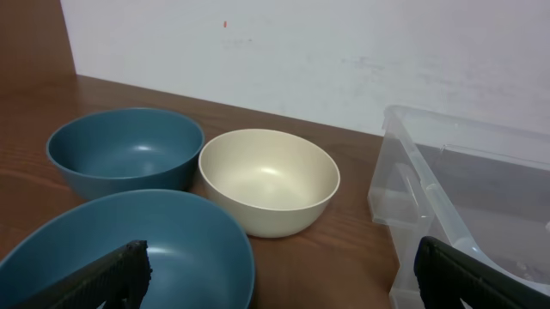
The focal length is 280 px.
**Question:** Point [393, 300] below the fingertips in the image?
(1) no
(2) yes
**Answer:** 2

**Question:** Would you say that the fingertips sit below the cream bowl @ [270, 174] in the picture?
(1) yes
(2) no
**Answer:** 1

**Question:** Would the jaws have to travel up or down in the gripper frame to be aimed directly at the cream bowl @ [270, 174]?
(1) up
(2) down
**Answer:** 2

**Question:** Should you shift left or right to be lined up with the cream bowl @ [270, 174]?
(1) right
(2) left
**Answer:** 2

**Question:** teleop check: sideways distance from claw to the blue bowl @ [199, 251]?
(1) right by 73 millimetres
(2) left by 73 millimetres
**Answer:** 2

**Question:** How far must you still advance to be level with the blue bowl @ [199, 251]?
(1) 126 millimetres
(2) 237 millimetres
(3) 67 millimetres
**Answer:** 1

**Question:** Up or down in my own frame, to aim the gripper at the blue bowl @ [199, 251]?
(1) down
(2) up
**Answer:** 1

